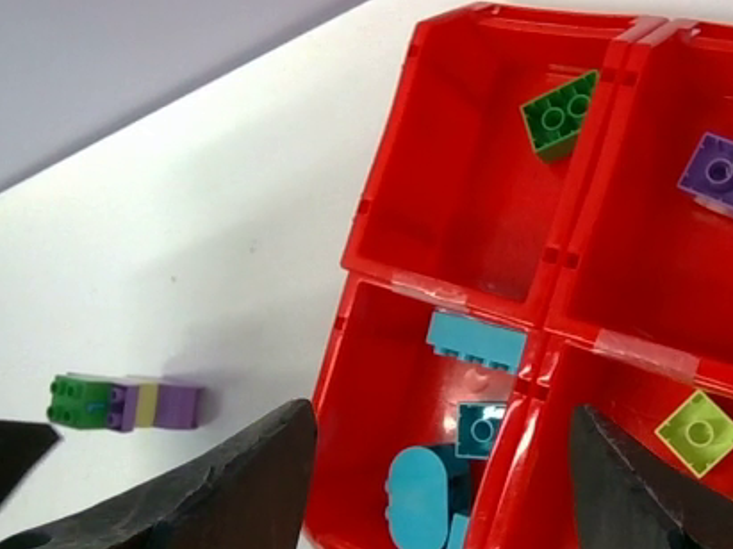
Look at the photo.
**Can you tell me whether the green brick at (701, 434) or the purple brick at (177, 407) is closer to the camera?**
the green brick

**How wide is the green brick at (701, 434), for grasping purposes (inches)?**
1.2 inches

